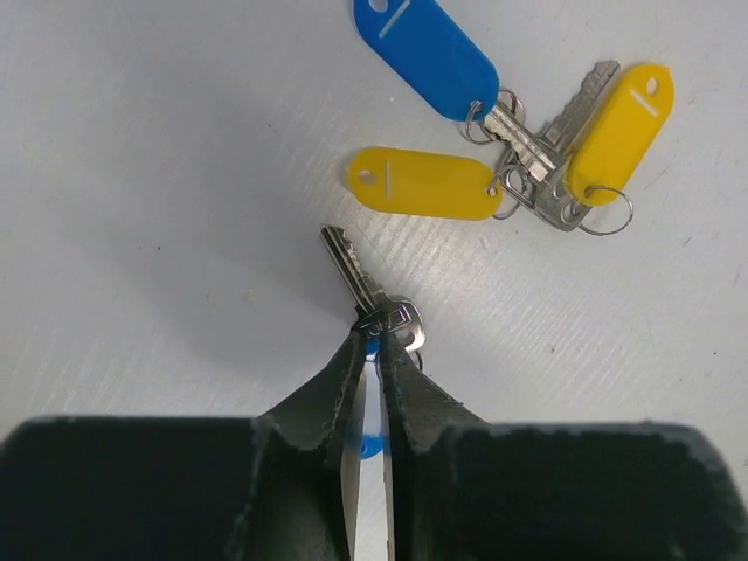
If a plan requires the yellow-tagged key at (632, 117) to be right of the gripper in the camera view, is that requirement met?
yes

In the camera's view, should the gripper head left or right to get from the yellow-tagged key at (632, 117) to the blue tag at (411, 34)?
left

